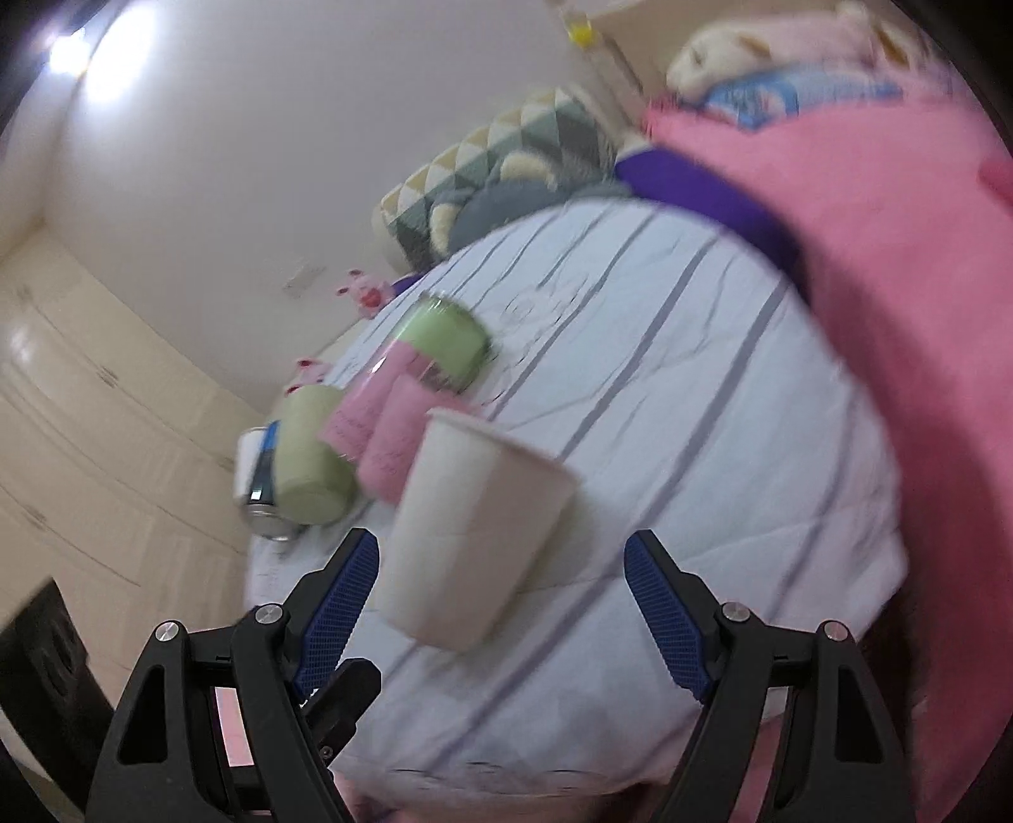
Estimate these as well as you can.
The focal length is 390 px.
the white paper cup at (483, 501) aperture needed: 0.057 m
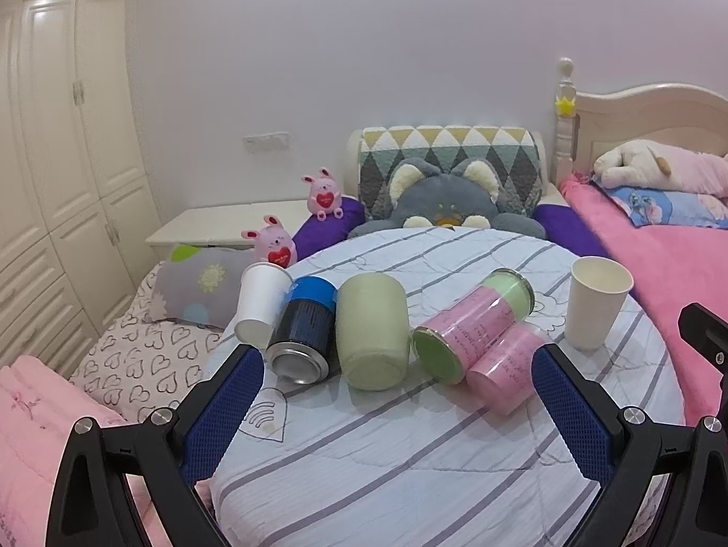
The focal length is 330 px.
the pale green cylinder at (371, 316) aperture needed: 0.069 m
